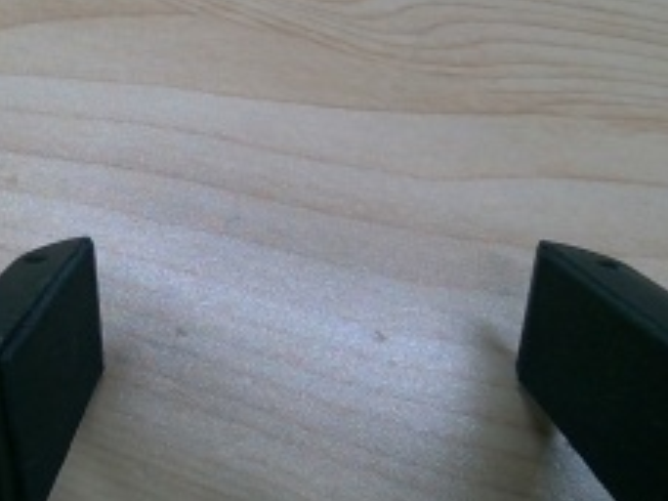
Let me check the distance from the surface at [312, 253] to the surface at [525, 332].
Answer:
3.8 centimeters.
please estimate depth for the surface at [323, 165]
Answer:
12.5 centimeters.
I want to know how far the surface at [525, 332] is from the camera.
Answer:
10.2 centimeters.
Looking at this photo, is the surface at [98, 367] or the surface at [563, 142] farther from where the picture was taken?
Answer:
The surface at [563, 142].
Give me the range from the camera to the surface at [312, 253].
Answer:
11.5 centimeters.
